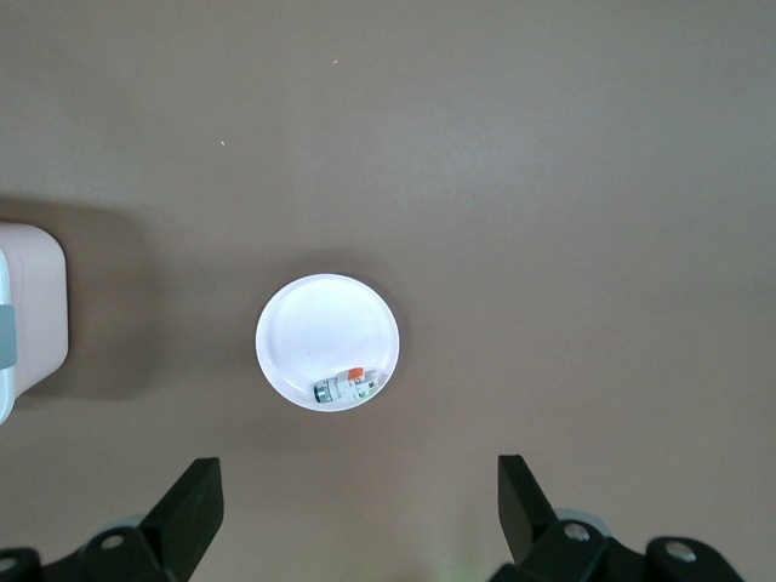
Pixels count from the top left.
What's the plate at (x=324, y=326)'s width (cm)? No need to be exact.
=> 18 cm
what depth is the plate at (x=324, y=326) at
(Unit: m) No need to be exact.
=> 0.61 m
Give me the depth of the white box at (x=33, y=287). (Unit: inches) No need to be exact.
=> 20 in
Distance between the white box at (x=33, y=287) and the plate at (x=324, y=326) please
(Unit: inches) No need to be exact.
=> 13 in
